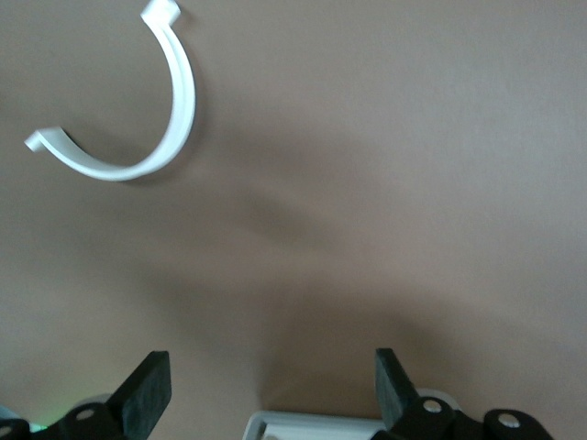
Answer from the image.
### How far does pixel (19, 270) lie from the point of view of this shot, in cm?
The depth is 40.8 cm.

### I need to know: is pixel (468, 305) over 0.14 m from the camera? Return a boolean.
True

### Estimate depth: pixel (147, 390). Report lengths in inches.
Roughly 5.0 in.

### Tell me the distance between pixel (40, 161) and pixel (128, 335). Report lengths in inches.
Roughly 8.2 in in a straight line.

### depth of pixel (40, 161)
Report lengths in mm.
The depth is 361 mm.

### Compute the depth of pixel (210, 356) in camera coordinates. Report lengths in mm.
Roughly 396 mm.

